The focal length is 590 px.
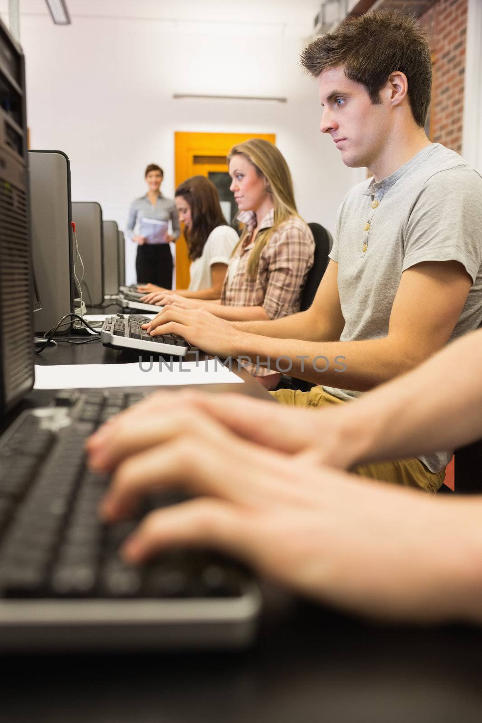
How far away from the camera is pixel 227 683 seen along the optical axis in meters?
0.24

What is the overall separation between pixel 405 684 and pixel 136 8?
6165 mm

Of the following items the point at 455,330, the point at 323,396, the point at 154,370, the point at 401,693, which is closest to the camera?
the point at 401,693

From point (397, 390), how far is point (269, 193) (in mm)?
1874

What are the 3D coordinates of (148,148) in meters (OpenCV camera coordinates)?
(-0.91, -2.08, 5.82)

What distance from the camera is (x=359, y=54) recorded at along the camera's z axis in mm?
1233

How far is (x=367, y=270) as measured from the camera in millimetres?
1206

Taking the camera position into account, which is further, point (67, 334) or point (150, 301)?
point (150, 301)

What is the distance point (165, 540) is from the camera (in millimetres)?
260

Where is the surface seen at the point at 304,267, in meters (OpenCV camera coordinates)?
(0.19, -0.29, 1.81)

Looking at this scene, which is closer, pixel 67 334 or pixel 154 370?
pixel 154 370

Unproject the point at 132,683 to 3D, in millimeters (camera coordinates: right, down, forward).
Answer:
(-44, 129, 238)

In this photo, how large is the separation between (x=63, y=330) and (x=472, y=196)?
3.02ft

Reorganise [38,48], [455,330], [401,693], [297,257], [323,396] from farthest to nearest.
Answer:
[38,48] → [297,257] → [323,396] → [455,330] → [401,693]

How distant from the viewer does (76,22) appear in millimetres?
5559

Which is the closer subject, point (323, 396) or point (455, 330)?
point (455, 330)

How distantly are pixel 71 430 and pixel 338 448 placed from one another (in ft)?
0.67

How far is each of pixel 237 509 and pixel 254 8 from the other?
19.4 feet

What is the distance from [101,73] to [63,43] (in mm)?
424

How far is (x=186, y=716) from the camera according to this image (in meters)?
0.22

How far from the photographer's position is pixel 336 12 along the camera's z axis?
4898mm

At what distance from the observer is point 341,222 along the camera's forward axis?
138cm

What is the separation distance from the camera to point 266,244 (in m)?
1.92
